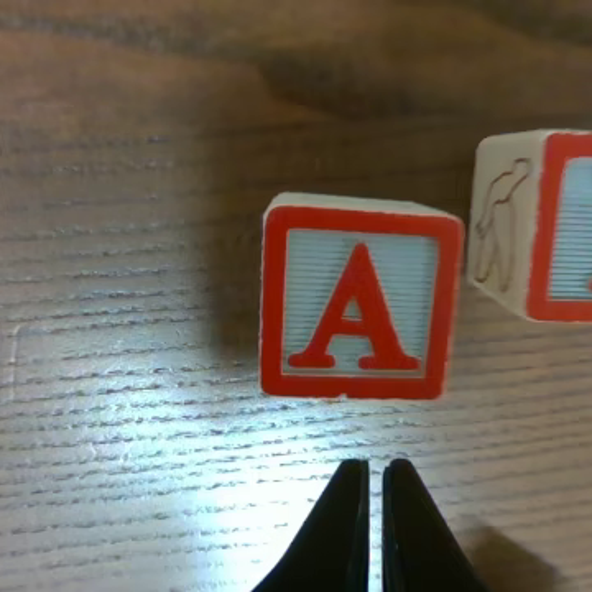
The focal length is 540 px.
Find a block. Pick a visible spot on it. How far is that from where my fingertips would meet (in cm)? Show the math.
Where the fingertips would meet: at (367, 485), depth: about 9.5 cm
Block: at (359, 254), depth: about 8.1 cm
Ahead = object depth - fingertip depth = 8.1 - 9.5 = -1.4 cm
Right of the fingertips: about -0.1 cm
Down from the fingertips: about -4.0 cm
Total distance = sqrt(ahead^2 + right^2 + down^2) = sqrt((-1.4)^2 + (-0.1)^2 + (-4.0)^2) = 4.2 cm
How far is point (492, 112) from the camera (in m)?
0.108
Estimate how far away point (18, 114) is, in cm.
9.6
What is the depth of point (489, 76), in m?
0.106
